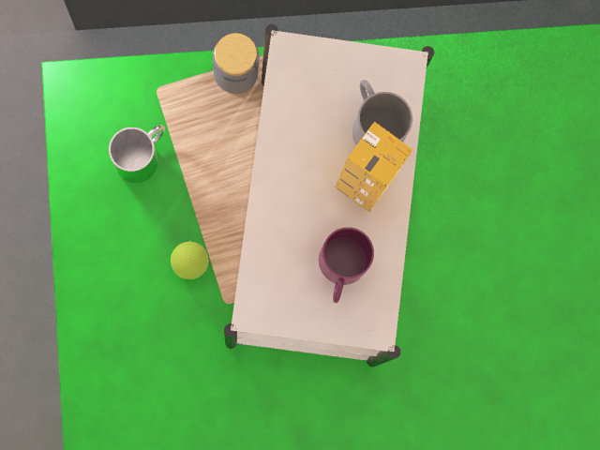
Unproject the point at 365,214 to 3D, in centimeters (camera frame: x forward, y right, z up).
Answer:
(194.5, 10.8, 1.8)

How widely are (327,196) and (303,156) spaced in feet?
0.259

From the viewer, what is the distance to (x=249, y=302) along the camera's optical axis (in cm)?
191.0

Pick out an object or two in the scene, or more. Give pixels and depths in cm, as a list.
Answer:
- box (372,166): 173.4 cm

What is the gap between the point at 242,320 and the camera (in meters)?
1.905

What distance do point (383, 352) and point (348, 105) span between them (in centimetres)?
41.8

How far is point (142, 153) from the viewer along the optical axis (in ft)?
7.380

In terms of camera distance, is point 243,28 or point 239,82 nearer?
point 239,82

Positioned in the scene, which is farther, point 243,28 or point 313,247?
point 243,28

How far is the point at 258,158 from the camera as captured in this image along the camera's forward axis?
195.0cm

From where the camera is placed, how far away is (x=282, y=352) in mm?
2205

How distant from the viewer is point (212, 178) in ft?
7.382

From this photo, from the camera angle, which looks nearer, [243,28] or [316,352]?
[316,352]

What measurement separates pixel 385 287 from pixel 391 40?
0.610m

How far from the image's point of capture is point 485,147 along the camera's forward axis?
2.293 meters

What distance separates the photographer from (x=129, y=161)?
2245mm

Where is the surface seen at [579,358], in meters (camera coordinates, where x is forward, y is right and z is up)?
(2.235, 0.532, -0.254)

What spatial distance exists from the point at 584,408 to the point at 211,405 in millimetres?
703
